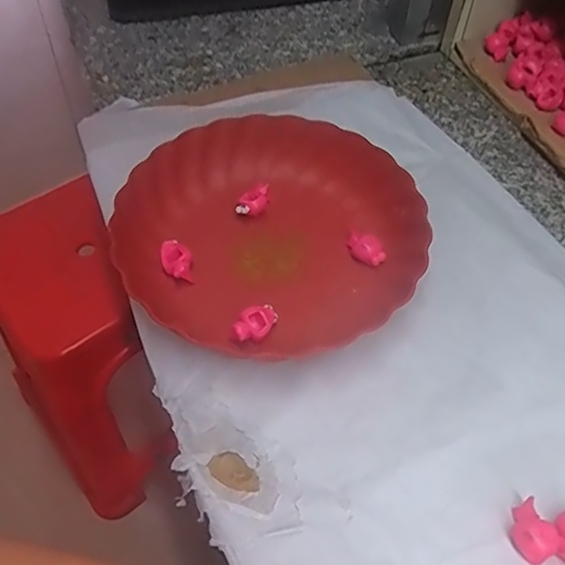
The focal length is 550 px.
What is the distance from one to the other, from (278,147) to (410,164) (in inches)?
4.96

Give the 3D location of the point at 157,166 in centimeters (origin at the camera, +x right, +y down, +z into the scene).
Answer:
(-10.7, -9.9, 47.8)

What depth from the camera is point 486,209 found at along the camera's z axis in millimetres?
506

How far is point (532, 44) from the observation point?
614mm

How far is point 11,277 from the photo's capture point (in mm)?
857

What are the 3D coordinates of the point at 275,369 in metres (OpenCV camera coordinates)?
(-0.005, 0.063, 0.400)

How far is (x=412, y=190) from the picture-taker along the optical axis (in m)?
0.465

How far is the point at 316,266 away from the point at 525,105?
1.006 ft

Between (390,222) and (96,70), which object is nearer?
(390,222)

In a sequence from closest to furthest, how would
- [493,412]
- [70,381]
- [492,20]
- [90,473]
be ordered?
1. [493,412]
2. [492,20]
3. [70,381]
4. [90,473]

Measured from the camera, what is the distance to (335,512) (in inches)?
13.64

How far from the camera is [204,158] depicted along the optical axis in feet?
1.635

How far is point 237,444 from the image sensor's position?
1.225 feet

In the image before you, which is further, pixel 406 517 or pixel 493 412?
pixel 493 412

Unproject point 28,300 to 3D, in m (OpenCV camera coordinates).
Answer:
(-0.403, 0.029, 0.884)

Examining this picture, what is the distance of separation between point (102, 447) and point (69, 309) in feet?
0.757

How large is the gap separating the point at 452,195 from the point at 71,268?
1.893ft

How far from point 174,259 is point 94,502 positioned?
2.453 ft

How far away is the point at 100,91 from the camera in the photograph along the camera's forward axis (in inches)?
22.65

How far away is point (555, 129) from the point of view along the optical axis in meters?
0.553

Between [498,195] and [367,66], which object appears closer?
[498,195]

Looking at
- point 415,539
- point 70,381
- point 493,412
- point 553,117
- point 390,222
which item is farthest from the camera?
point 70,381

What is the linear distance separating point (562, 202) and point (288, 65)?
0.326 meters
